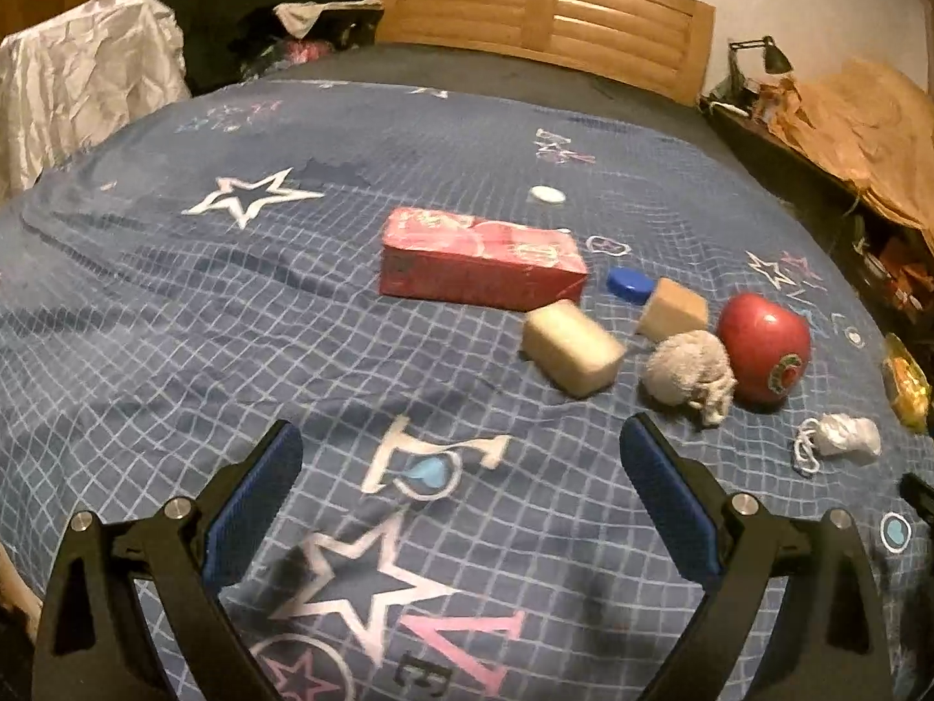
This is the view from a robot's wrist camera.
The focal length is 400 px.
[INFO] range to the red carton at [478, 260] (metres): 0.243
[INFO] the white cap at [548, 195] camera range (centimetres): 41.6
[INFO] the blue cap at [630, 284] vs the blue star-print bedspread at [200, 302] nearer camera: blue star-print bedspread
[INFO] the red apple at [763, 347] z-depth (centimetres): 20.0
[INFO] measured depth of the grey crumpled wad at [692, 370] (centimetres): 18.9
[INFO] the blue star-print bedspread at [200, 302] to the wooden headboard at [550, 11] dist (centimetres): 180.3
